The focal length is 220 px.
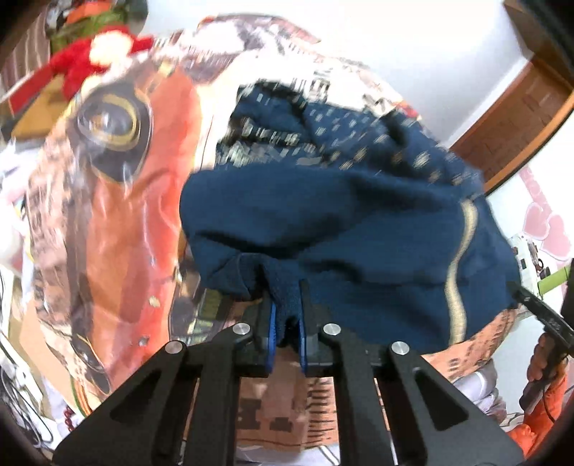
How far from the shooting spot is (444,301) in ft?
0.394

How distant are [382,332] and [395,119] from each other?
178 mm

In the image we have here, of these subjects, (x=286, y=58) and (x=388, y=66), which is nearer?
(x=286, y=58)

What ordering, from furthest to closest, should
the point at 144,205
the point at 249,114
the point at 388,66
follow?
the point at 388,66 → the point at 249,114 → the point at 144,205

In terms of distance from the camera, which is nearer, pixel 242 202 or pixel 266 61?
pixel 242 202

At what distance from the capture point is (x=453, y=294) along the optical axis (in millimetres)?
123

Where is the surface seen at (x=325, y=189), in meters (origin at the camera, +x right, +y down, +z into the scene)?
(0.024, -0.026, 0.135)

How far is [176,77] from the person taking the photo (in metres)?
0.230

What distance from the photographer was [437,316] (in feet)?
0.381

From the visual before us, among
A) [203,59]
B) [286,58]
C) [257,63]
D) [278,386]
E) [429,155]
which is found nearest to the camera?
[278,386]

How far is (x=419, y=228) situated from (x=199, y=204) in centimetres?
15.2

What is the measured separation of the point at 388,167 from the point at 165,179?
0.719 ft

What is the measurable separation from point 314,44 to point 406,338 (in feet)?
2.827

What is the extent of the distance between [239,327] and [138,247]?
0.158 meters

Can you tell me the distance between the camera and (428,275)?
12.4 centimetres

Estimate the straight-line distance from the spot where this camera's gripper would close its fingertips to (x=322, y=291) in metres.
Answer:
0.024

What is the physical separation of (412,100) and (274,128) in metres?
1.941

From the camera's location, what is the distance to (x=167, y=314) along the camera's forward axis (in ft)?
0.551

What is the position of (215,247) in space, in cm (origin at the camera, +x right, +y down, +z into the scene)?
(-4.9, 1.1, 14.2)

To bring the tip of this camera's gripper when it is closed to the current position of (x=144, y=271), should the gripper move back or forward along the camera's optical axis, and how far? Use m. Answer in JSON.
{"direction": "forward", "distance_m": 0.042}

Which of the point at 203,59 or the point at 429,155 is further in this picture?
the point at 203,59

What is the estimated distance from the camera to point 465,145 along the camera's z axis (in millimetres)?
1586

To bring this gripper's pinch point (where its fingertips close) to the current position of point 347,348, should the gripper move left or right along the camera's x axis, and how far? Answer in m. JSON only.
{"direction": "right", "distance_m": 0.020}

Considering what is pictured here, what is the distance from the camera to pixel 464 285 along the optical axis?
0.128 metres

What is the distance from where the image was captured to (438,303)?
12.0cm

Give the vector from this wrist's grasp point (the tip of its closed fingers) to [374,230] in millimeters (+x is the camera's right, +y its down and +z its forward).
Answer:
(57, -35, 5)

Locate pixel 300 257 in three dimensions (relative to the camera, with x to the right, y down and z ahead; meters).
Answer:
(0.008, 0.018, 0.145)
